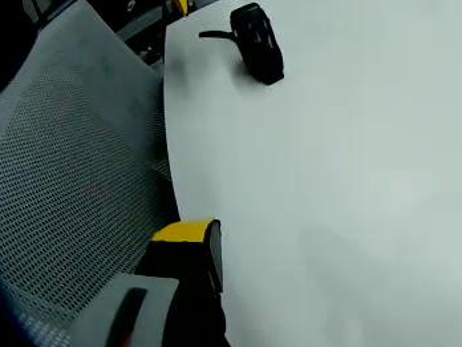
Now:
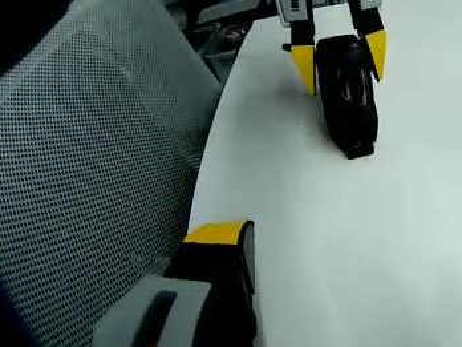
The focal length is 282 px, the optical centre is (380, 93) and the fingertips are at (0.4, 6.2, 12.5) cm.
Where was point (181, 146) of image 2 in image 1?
[143, 152]
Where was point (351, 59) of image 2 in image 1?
[256, 16]
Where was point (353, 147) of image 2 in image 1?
[267, 76]
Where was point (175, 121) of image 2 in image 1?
[135, 127]
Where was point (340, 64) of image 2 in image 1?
[250, 20]
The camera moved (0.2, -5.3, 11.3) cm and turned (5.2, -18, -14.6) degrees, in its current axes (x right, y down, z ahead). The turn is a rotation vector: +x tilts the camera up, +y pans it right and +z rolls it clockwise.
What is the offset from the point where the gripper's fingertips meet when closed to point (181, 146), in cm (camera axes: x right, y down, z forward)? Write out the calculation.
Same point in image 1: (143, 152)
Lens distortion: too large to triangulate
Depth by eye: about 24.1 cm
Right of the camera: about -21.1 cm
Down from the camera: about 5.7 cm
From the fingertips = (right, down, depth) - fingertips = (-21.1, 5.7, 24.1) - (0.4, 6.2, 12.5) = (-21.5, -0.5, 11.6) cm
Would closing now pinch that exact spot? no
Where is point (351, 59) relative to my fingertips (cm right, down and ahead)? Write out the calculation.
Same point in image 1: (256, 16)
Lens distortion: too large to triangulate
Depth by eye: about 22.7 cm
Right of the camera = (x - centre x) * depth / focal length = (351 - 380) * 22.7 / 282 = -2.3 cm
Down from the camera = (y - centre y) * depth / focal length = (59 - 93) * 22.7 / 282 = -2.7 cm
From the fingertips = (right, down, depth) - fingertips = (-2.3, -2.7, 22.7) - (0.4, 6.2, 12.5) = (-2.7, -8.9, 10.2) cm
Would closing now pinch that exact spot? no
